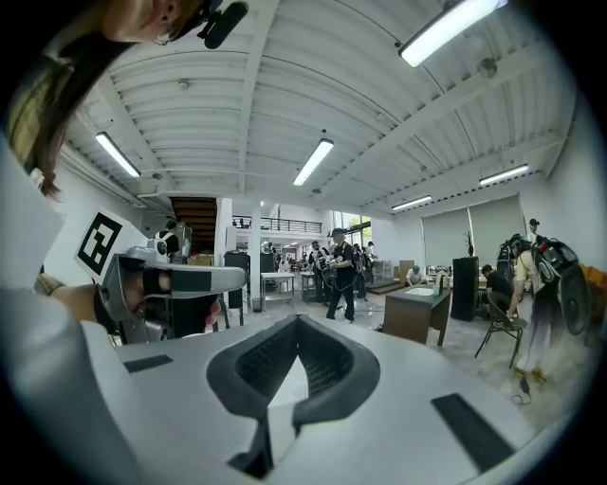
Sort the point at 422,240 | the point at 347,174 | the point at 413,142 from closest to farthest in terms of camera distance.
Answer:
1. the point at 413,142
2. the point at 347,174
3. the point at 422,240

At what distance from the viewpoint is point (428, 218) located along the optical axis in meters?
4.024

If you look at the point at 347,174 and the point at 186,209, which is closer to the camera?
the point at 347,174

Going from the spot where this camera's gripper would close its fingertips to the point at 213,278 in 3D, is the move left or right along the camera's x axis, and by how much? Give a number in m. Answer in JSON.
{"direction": "left", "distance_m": 0.081}

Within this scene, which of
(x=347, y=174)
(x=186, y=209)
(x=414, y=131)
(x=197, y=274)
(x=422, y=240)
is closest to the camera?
(x=197, y=274)

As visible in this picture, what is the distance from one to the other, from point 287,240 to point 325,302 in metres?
3.064

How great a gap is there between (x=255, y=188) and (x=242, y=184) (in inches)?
21.28

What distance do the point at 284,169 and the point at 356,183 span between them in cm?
170.6

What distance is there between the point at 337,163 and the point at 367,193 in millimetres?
1648

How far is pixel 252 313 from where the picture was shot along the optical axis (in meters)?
2.752

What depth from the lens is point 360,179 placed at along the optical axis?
2.901 m

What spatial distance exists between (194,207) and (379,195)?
16.956 ft

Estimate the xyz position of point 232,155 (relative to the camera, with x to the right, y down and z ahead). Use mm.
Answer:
(-1166, -1559, 2093)

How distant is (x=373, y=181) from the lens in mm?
2950

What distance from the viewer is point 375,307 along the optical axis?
284.1 centimetres

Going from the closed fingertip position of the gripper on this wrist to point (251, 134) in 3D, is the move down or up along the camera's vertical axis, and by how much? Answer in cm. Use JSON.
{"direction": "up", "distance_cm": 165.3}

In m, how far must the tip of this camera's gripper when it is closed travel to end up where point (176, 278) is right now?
0.110

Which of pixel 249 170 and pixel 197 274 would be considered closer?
pixel 197 274

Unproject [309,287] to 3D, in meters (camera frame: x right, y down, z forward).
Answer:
(0.234, 1.071, 3.596)

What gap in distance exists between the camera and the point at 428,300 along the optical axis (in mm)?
919

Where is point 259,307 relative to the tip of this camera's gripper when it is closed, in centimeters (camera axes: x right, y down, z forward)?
(-88.1, 127.6, 278.7)

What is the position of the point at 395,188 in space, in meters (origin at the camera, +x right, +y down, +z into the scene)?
(2.472, -1.482, 3.165)

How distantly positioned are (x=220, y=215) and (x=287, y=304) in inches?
107.43

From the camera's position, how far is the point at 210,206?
11.217 ft

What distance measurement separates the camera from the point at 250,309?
2.946 m

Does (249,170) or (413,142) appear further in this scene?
(249,170)

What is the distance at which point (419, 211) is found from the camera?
417.6cm
